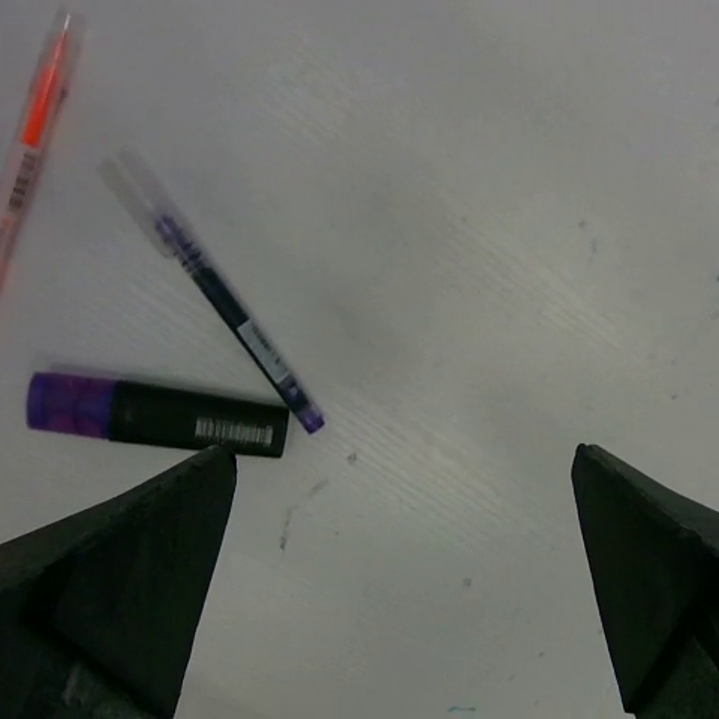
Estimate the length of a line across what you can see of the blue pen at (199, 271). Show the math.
Actual size: about 14.1 cm
Endpoints: (115, 159), (317, 428)
Size in the image = sqrt((317 - 115)^2 + (428 - 159)^2) = 336 px
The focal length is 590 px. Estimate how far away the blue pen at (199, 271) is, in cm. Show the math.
Depth = focal length * actual size / size in the image = 590 * 14.1 / 336 = 24.8 cm
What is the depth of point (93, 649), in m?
0.085
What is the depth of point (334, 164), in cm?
25.0
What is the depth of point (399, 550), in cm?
29.6
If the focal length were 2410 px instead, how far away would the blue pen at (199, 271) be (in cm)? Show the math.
Depth = focal length * actual size / size in the image = 2410 * 14.1 / 336 = 101.1 cm
